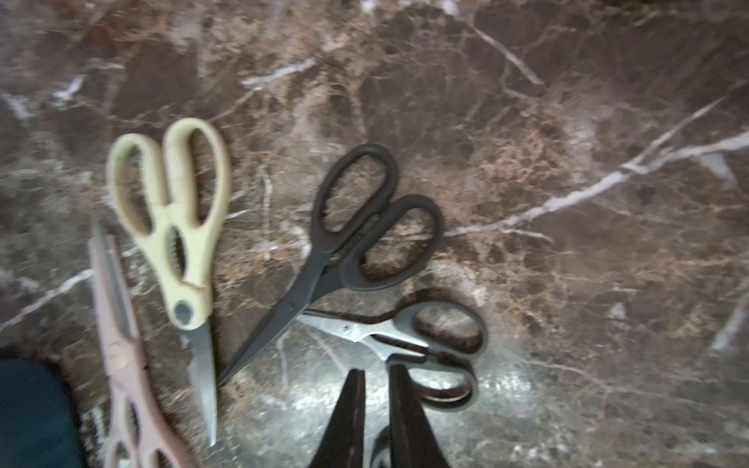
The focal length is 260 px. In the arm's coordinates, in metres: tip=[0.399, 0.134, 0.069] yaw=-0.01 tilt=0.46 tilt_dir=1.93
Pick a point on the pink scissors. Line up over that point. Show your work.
Pink scissors: at (144, 439)
Spot straight below the gripper: (390, 324)
Gap right in the image ≈ -0.173 m
Gap up in the image ≈ -0.089 m
Image right, in the arm's axes = (cos(yaw), sin(yaw)) = (cos(-0.01), sin(-0.01)) = (1.000, -0.010)
Image up, in the arm's axes = (-sin(yaw), cos(yaw)) = (0.010, 1.000)
Move = gap right × image right + gap up × image up = -0.173 × (1.000, -0.010) + (-0.089) × (0.010, 1.000) = (-0.174, -0.087) m
Target = tip + move = (0.399, 0.134) + (-0.174, -0.087) = (0.225, 0.047) m
Distance to move = √((-0.174)² + (-0.087)²) = 0.195 m
Lined up before the move (within 0.02 m)? 0.195 ≥ 0.02, so no
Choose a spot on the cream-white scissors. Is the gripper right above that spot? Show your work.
Cream-white scissors: at (170, 189)
Spot straight below the gripper: (390, 324)
Gap right in the image ≈ -0.138 m
Gap up in the image ≈ 0.074 m
Image right, in the arm's axes = (cos(yaw), sin(yaw)) = (cos(-0.01), sin(-0.01)) = (1.000, -0.010)
Image up, in the arm's axes = (-sin(yaw), cos(yaw)) = (0.010, 1.000)
Move = gap right × image right + gap up × image up = -0.138 × (1.000, -0.010) + 0.074 × (0.010, 1.000) = (-0.137, 0.075) m
Target = tip + move = (0.399, 0.134) + (-0.137, 0.075) = (0.262, 0.209) m
Distance to move = √((-0.137)² + 0.075²) = 0.156 m
Lined up (within 0.02 m)? 0.156 ≥ 0.02, so no
